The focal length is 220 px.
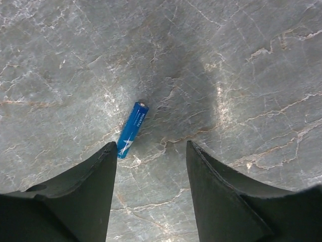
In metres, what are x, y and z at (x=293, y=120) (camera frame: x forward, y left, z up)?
(0.149, -0.089, 0.001)

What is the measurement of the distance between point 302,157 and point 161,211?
0.113 metres

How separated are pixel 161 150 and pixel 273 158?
8.1cm

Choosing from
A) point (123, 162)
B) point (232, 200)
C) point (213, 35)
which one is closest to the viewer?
point (232, 200)

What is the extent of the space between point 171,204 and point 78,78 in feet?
0.399

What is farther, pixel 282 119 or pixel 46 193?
pixel 282 119

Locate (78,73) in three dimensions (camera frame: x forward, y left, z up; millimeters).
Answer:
(151, 58, 34)

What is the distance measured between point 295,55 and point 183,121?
81 millimetres

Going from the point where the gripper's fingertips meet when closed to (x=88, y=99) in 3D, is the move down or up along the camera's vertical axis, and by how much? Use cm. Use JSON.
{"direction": "up", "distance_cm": 3.3}

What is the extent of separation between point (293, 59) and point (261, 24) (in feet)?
0.098

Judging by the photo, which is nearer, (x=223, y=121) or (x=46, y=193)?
(x=46, y=193)

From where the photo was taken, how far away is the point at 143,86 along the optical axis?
0.150 meters

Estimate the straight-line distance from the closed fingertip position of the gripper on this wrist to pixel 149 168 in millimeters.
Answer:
27

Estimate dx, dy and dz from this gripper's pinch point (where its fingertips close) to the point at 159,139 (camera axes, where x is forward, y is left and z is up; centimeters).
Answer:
(1.1, -0.6, 0.4)

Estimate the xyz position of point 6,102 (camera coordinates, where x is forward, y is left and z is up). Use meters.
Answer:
(0.162, 0.119, 0.014)

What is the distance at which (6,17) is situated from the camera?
144 millimetres

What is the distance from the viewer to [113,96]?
6.05 inches

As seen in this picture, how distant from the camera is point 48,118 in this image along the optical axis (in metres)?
0.163

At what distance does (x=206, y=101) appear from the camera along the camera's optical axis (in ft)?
0.491

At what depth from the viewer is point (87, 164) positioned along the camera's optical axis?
0.100 meters

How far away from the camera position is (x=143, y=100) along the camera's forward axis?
15.3 centimetres

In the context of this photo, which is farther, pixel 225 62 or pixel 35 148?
pixel 35 148

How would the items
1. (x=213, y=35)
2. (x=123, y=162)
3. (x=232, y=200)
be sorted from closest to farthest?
(x=232, y=200) < (x=213, y=35) < (x=123, y=162)

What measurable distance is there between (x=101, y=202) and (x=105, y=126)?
7.3 centimetres

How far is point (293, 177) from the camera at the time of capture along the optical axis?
0.161 m

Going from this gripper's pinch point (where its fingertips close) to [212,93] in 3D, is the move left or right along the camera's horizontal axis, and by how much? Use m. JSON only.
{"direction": "right", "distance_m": 0.041}

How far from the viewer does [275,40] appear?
0.135m
